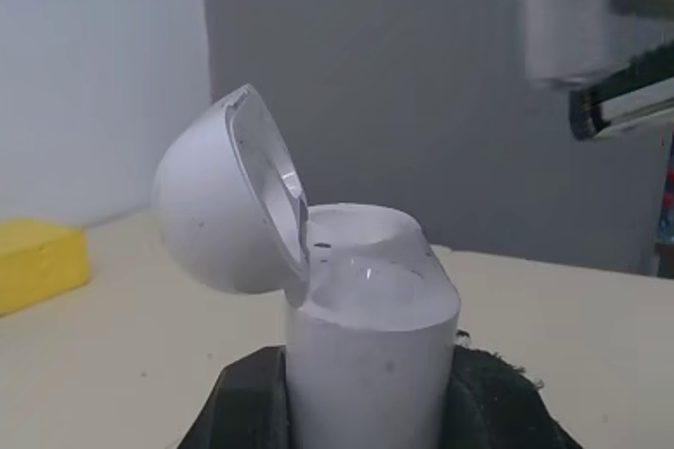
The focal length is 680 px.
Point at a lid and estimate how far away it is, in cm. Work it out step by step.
Location: (227, 191)
Endpoints: (200, 117), (258, 291)
Apparent size = √((258 − 200)² + (291 − 117)²) = 183 px
Actual size ≈ 2.0 cm
Depth = focal length × actual size ÷ apparent size = 680 × 2.0 ÷ 183 = 7.4 cm
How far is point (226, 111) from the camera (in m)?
0.07
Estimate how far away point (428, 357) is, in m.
0.08
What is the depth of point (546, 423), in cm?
7.3
